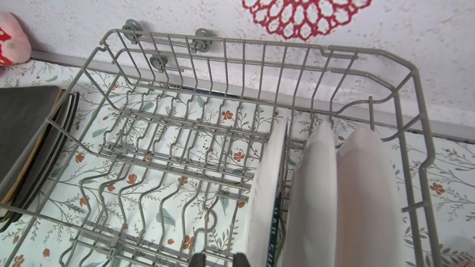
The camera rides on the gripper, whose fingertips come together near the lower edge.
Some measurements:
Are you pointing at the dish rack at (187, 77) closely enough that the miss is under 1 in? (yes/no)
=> No
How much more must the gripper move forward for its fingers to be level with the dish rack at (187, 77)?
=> I'd say 338 mm.
